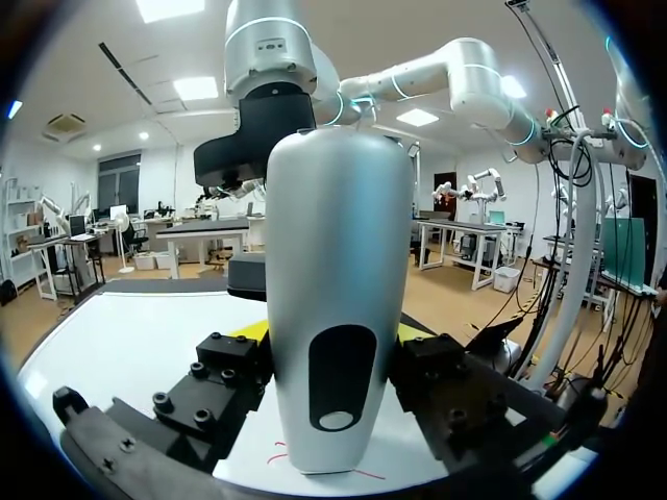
> I'd like the distance from the camera to point column 518, row 251.
A) 359.8 cm
B) 554.3 cm
A
> Estimate depth: point column 147, row 208.
A) 775.3 cm
B) 186.7 cm
C) 380.4 cm
C
> Can you see whether point column 446, row 378 or point column 186, row 182 is farther from the camera?
A) point column 186, row 182
B) point column 446, row 378
A
> Is point column 255, row 309 at a shallower depth than point column 193, row 320?
A) Yes
B) No
B
> If I'm looking through this camera, how far away is point column 439, row 67?
A) 31.4 cm
B) 49.3 cm
A
